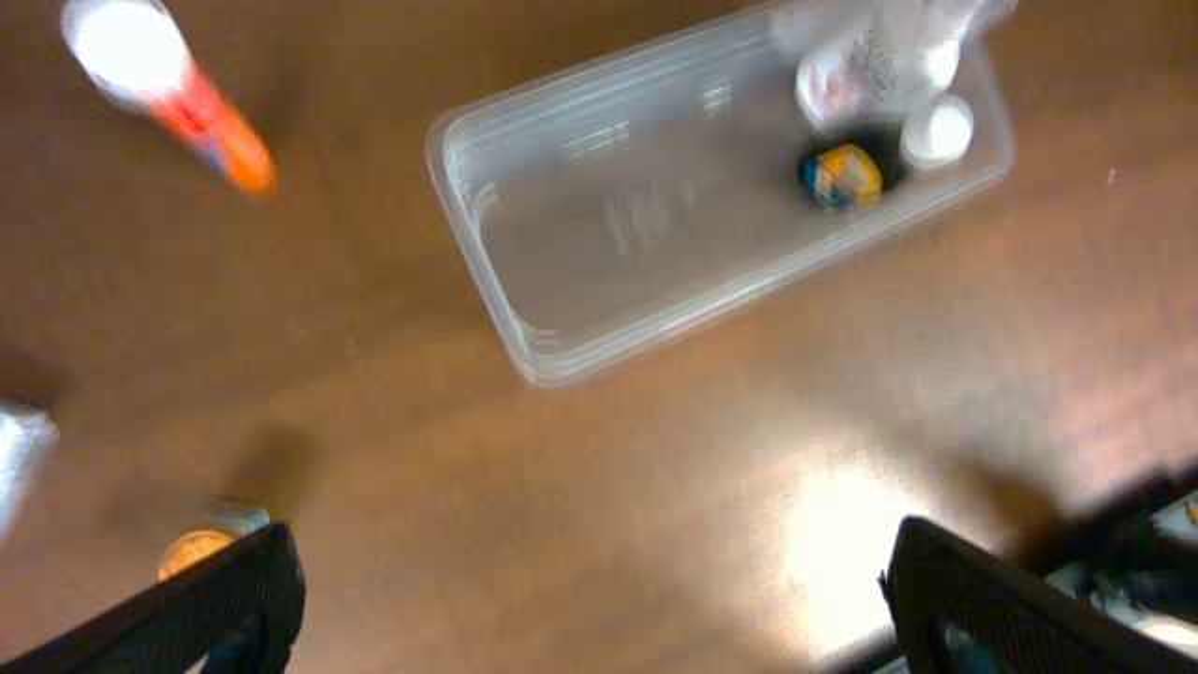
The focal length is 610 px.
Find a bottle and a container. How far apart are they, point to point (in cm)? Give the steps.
Bottle: pixel (880, 68), depth ≈ 35.3 cm
Container: pixel (633, 221), depth ≈ 39.9 cm
Gap across the image ≈ 16.4 cm
Depth gap = 39.9 - 35.3 = 4.6 cm
Distance = sqrt(gap across the image^2 + depth gap^2) = sqrt(16.4^2 + 4.6^2) = 17.0 cm
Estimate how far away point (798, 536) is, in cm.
42.2
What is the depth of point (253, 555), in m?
0.083
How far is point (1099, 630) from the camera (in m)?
0.061
